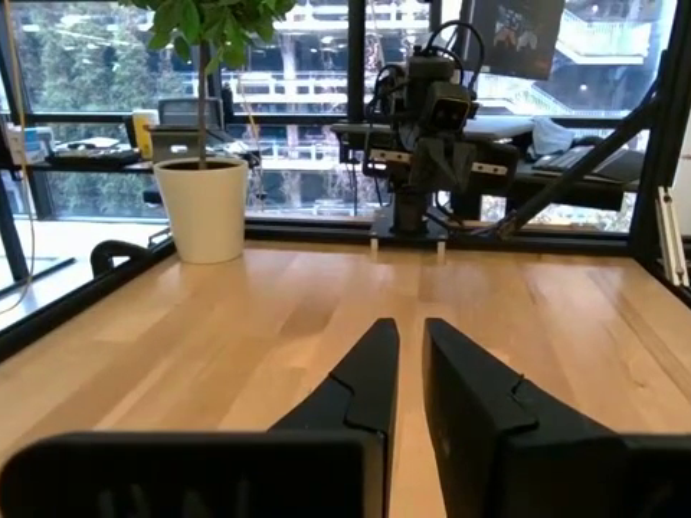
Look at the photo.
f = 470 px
**Find the distance between the spot at pixel (318, 196) and the camera.**
11.0ft

**Between the spot at pixel (588, 25) and the spot at pixel (85, 223), what's closest to the camera?**
the spot at pixel (588, 25)

**For the spot at pixel (271, 121) and the spot at pixel (337, 232), how much farther from the camera is the first?**
8.1ft

**I want to know how far the spot at pixel (690, 350) is from the camera.**
1.5ft

**Can you tell how far the spot at pixel (49, 248) is from the camera?**
11.5ft

